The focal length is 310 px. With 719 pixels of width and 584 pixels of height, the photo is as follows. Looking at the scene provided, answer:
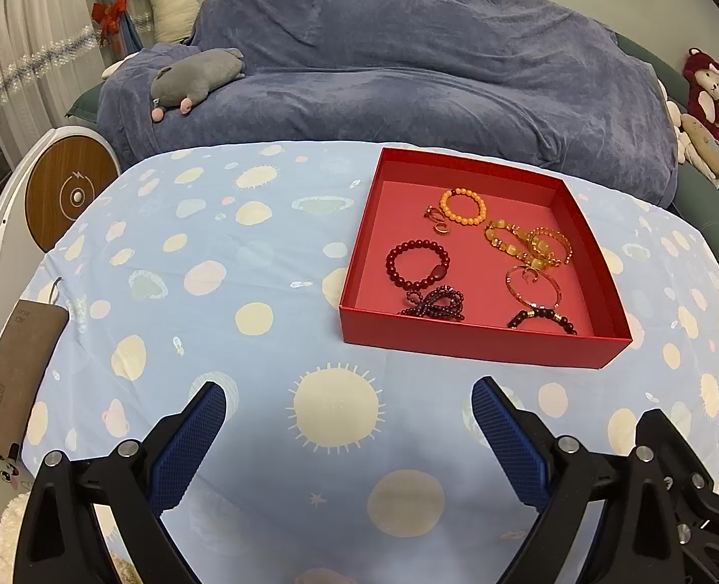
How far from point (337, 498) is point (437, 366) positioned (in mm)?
122

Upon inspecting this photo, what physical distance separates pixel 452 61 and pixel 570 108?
479mm

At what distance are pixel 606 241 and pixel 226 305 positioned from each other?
1.556 feet

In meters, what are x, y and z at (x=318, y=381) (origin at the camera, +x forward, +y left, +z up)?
(0.226, 0.030, -0.067)

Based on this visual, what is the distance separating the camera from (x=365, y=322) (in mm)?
215

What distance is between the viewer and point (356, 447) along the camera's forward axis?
0.639 ft

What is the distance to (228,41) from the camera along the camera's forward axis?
1.017 m

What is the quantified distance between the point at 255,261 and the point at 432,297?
17.6cm

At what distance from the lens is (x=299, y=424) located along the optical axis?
0.204 m

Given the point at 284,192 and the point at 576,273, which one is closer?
the point at 576,273

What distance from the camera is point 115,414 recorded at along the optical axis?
194 millimetres

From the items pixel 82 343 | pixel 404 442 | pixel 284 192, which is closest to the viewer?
pixel 404 442

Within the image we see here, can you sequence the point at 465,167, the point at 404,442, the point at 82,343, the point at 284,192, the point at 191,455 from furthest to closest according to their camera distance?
the point at 284,192 → the point at 465,167 → the point at 82,343 → the point at 404,442 → the point at 191,455

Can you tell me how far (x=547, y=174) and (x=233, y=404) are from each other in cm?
54.1

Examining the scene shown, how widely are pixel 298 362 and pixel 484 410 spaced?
16.5 cm

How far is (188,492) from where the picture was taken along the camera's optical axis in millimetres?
164

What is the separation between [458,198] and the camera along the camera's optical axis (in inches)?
14.35

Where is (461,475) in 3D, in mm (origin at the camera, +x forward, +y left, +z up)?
(178, -71, -125)

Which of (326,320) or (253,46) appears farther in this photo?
(253,46)

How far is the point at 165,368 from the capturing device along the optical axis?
0.226 meters

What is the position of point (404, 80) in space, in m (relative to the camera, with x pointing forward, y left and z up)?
(0.840, -0.154, 0.685)

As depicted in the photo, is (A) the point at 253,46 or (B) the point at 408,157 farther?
(A) the point at 253,46

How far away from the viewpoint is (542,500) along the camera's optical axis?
5.5cm
